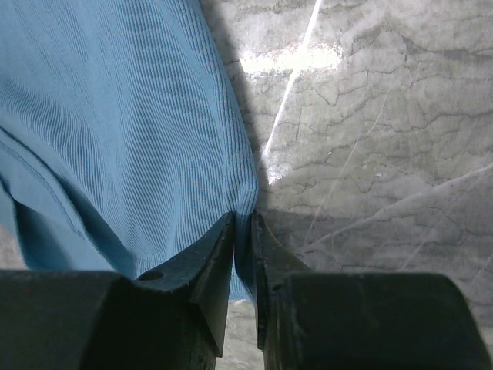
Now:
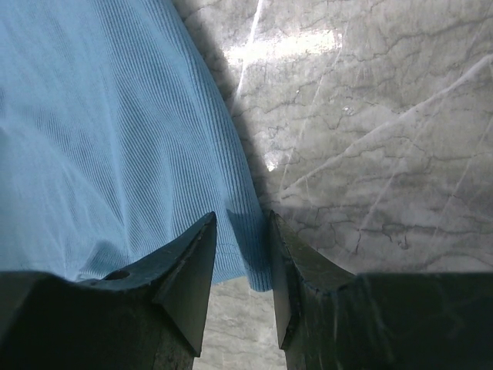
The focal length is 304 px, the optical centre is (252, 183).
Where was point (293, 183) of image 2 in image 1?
[318, 239]
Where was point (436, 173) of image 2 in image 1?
[467, 246]
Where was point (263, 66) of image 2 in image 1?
[296, 125]
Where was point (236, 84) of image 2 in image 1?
[265, 138]
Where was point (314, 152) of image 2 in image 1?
[343, 212]
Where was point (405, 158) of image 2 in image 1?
[436, 228]
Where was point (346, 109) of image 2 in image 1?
[379, 175]
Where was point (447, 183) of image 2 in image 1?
[477, 257]
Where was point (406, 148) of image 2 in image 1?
[438, 219]
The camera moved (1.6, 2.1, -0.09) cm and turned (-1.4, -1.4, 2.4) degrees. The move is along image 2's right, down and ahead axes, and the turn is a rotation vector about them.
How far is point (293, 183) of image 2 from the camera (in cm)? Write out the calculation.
In image 1: (318, 239)
Lens distortion: small
Without the rotation = (318, 239) rotated by (1.4, 1.4, -2.4) degrees = (328, 229)
Parallax in y = 229 - 183 = 46 px
Pixels from centre = 229 - 183 = 46 px
Depth = (focal length × move down - pixels from centre × move ahead) / parallax = (304 × 2.1 - 46 × (-0.09)) / 46 = (638.4 - (-4.14)) / 46 = 642.54 / 46 = 14.0 cm
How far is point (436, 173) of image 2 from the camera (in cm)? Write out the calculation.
In image 1: (467, 246)
Lens distortion: small
Without the rotation = (467, 246) rotated by (1.4, 1.4, -2.4) degrees = (480, 230)
Parallax in y = 230 - 173 = 57 px
Pixels from centre = 230 - 183 = 47 px
Depth = (focal length × move down - pixels from centre × move ahead) / parallax = (304 × 2.1 - 47 × (-0.09)) / 57 = (638.4 - (-4.23)) / 57 = 642.63 / 57 = 11.3 cm
